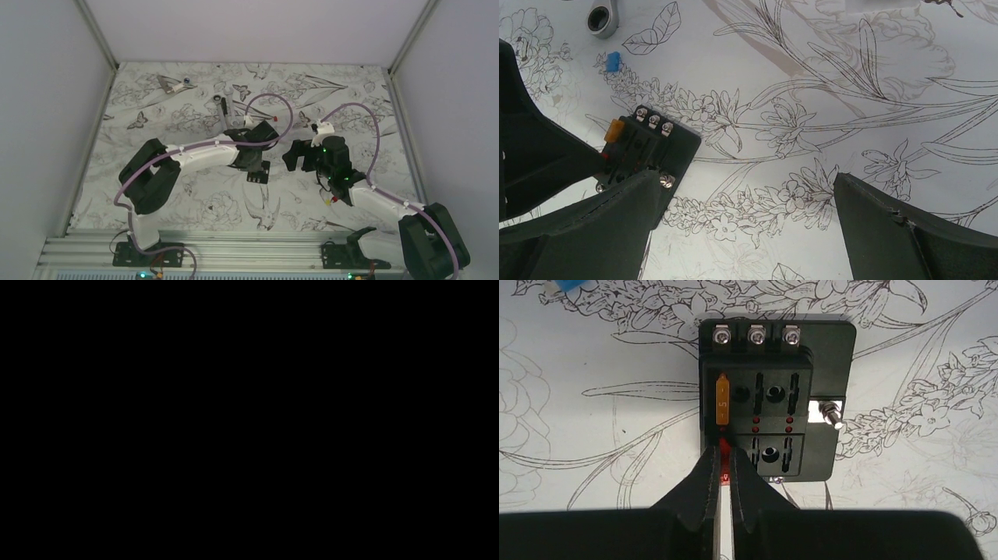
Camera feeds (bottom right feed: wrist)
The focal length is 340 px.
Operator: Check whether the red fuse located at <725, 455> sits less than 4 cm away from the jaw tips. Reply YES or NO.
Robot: YES
